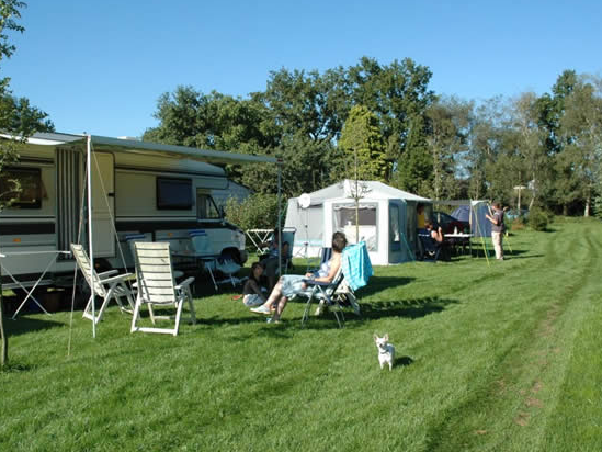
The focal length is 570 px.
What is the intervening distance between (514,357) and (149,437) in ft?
12.0

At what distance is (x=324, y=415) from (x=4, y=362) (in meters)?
2.87

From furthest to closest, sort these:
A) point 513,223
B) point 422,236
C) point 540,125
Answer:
1. point 540,125
2. point 513,223
3. point 422,236

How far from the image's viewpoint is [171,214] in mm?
10266

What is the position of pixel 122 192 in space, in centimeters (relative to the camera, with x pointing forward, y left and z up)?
(928, 296, 55)

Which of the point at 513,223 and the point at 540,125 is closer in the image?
the point at 513,223

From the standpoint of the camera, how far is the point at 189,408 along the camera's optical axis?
3973mm

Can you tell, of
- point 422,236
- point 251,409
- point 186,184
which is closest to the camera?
point 251,409

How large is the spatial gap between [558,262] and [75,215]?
12.2 metres

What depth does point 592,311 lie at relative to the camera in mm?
7786

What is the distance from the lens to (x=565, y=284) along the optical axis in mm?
10637

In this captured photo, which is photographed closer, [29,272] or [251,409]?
[251,409]

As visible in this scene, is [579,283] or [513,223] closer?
[579,283]

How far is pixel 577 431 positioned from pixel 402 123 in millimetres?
43243

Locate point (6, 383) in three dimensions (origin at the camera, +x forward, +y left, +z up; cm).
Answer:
(442, 236, -126)

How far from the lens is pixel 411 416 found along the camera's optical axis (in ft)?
12.8

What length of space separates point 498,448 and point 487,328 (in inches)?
134

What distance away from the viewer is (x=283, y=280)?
6928 millimetres

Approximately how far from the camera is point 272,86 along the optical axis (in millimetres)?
45429

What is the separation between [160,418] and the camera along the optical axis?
3.76 m

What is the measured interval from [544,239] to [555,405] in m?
23.3

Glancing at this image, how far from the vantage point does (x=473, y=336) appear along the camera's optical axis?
6305mm

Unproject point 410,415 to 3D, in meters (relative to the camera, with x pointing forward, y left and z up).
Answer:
(3.91, -0.75, -1.29)
